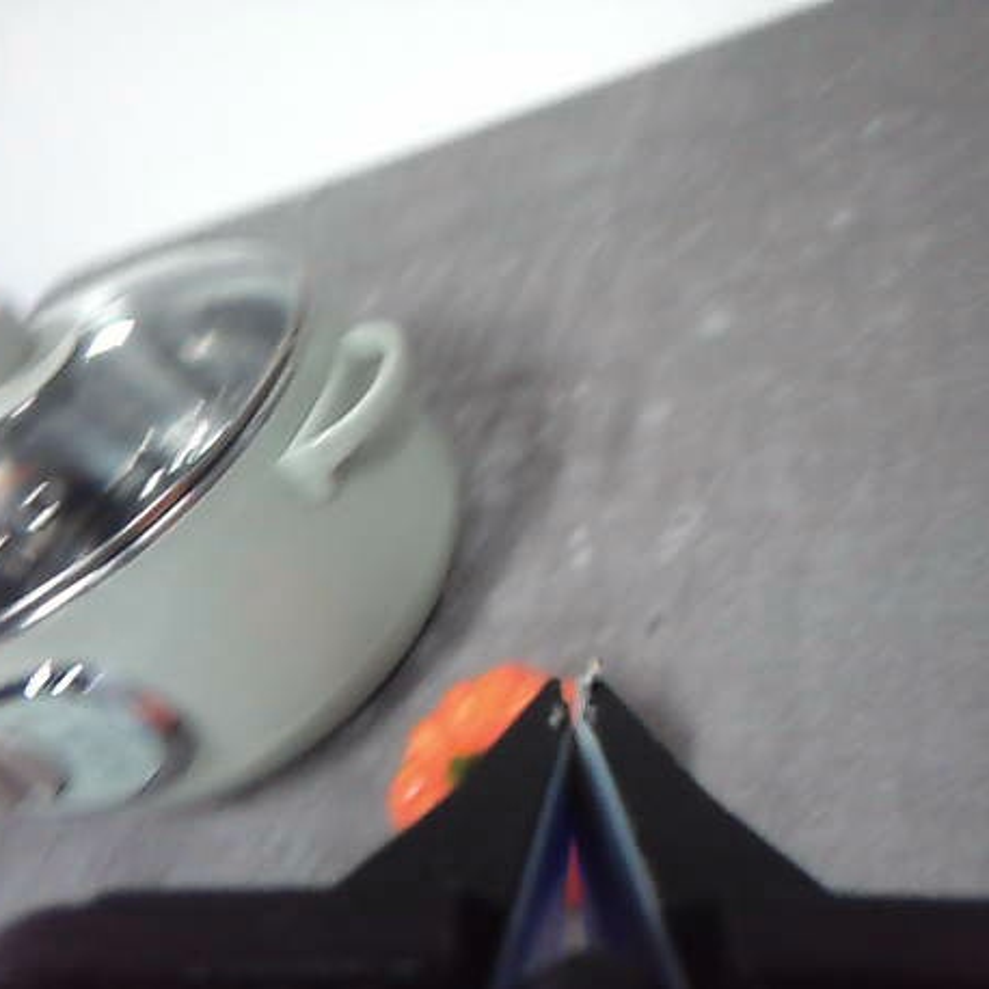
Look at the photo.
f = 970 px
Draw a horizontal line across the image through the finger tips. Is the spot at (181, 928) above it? No.
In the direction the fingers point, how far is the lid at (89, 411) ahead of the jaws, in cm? Still 28.8 cm.
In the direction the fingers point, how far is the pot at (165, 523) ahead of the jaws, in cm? Still 18.3 cm.
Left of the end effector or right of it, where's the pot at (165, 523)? My answer: left.
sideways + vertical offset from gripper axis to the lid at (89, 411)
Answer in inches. Shift 8.1 in left and 1.4 in down.
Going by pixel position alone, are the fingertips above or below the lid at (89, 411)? In the photo, the fingertips are below the lid at (89, 411).
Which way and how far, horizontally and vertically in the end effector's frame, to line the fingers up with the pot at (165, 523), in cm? You'd move 13.4 cm left and 4.6 cm down.
